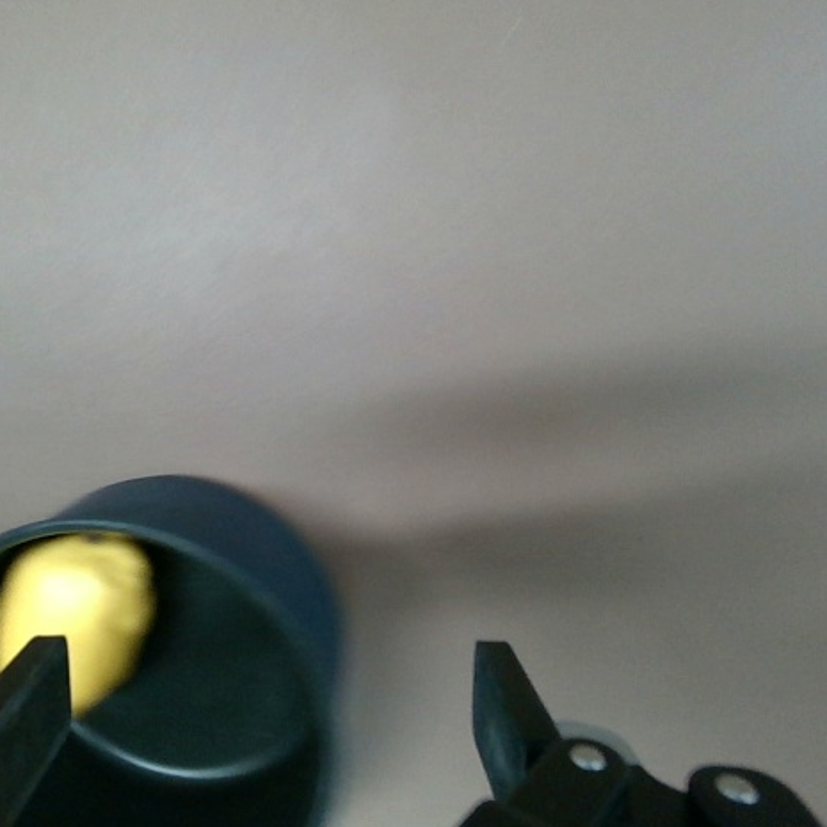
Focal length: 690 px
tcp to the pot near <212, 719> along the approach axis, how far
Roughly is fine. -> 15cm.
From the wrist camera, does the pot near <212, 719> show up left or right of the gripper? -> For the pot near <212, 719>, it's left.
